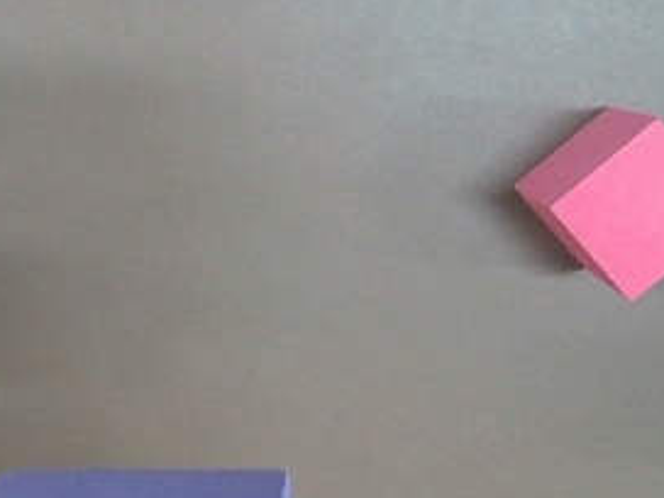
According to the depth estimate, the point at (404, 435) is 0.521 m from the camera.
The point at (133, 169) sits 0.476 m from the camera.
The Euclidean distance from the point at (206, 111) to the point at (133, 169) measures 0.048 m.
